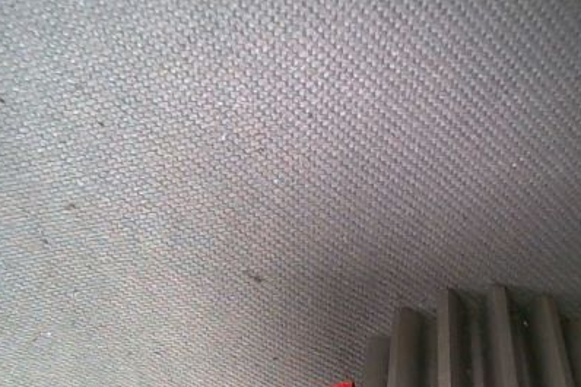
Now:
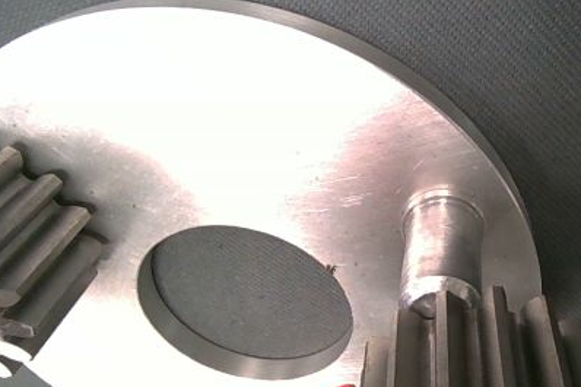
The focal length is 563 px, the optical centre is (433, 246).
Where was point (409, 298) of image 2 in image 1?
moved
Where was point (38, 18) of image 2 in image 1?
out of view
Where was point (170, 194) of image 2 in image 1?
out of view
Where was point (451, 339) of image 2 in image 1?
on the gripper
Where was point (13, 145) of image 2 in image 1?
out of view
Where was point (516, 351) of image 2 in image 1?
on the gripper
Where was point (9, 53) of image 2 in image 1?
out of view
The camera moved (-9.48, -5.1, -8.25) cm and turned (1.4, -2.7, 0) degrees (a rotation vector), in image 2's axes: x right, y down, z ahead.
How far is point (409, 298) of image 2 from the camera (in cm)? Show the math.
In image 1: it moved, so can't triangulate
Depth ≈ 9.1 cm
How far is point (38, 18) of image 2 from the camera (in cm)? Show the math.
In image 1: out of view, so can't triangulate
Depth ≈ 9.4 cm
